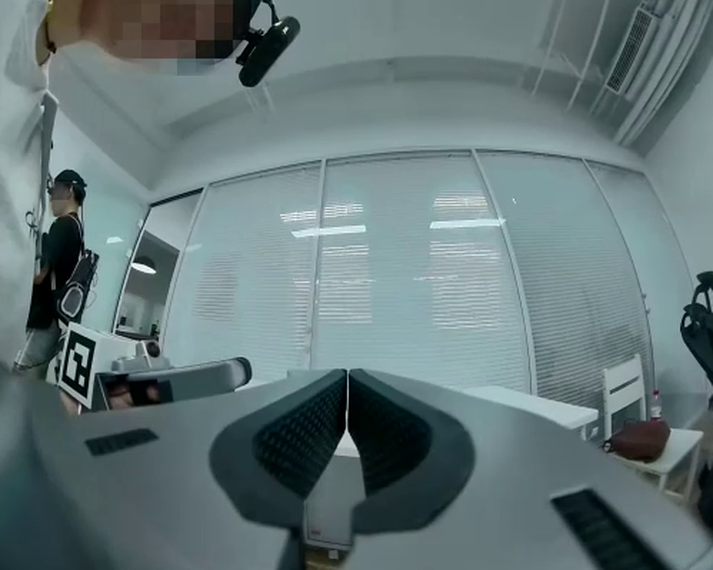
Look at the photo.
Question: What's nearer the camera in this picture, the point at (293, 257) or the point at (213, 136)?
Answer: the point at (293, 257)

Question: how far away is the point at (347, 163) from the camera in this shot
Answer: 4.7 ft

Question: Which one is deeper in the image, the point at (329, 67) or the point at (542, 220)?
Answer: the point at (329, 67)

